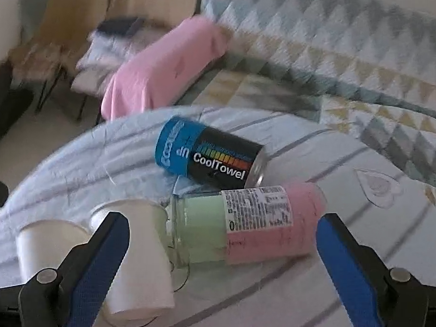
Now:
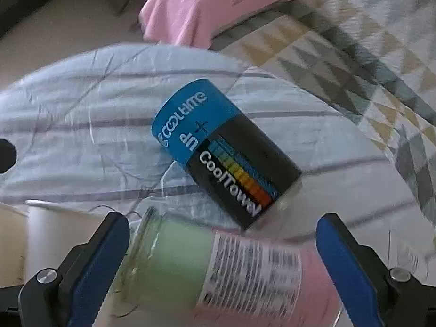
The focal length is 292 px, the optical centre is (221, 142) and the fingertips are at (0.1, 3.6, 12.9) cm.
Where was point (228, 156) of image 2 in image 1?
[211, 150]
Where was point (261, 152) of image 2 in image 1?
[232, 141]
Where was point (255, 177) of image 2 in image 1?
[233, 155]
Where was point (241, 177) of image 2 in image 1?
[224, 158]
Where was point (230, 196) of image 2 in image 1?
[222, 175]
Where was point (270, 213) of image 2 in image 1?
[251, 175]
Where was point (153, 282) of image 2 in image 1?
[193, 236]
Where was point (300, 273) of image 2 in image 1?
[285, 192]
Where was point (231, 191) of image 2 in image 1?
[222, 170]
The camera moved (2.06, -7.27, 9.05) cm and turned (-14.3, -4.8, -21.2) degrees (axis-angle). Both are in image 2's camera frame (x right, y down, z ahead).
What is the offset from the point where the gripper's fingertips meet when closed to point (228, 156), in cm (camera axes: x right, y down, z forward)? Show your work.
Match in image 1: (211, 150)
Lens distortion: small
Without the rotation = (211, 150) rotated by (14.3, 4.8, 21.2) degrees = (246, 78)
Shift in y = 78 - 156 = -78 px
Pixels from centre = 78 - 142 = -64 px
Depth = (focal length · move down - pixels from centre · move ahead) / shift = (292 · (-7.27) - (-64) · 9.05) / (-78) = (-2122.84 - (-579.2)) / (-78) = -1543.64 / (-78) = 19.8 cm
Right of the camera = (x - centre x) · depth / focal length = (228 - 221) · 19.8 / 292 = 0.5 cm
Down from the camera = (y - centre y) · depth / focal length = (156 - 142) · 19.8 / 292 = 0.9 cm
From the fingertips = (right, down, depth) - fingertips = (0.5, 0.9, 19.8) - (0.1, 3.6, 12.9) = (0.4, -2.7, 6.9) cm
Is that point where the fingertips would close? no
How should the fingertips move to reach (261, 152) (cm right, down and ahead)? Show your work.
Match in image 1: (232, 141)
Lens distortion: small
Without the rotation = (232, 141) rotated by (14.3, 4.8, 21.2) degrees = (270, 77)
Shift in y = 77 - 152 = -75 px
Pixels from centre = 77 - 142 = -65 px
Depth = (focal length · move down - pixels from centre · move ahead) / shift = (292 · (-7.27) - (-65) · 9.05) / (-75) = (-2122.84 - (-588.25)) / (-75) = -1534.59 / (-75) = 20.5 cm
Right of the camera = (x - centre x) · depth / focal length = (261 - 221) · 20.5 / 292 = 2.8 cm
Down from the camera = (y - centre y) · depth / focal length = (152 - 142) · 20.5 / 292 = 0.7 cm
From the fingertips = (right, down, depth) - fingertips = (2.8, 0.7, 20.5) - (0.1, 3.6, 12.9) = (2.7, -2.9, 7.6) cm
Is that point where the fingertips would close? no
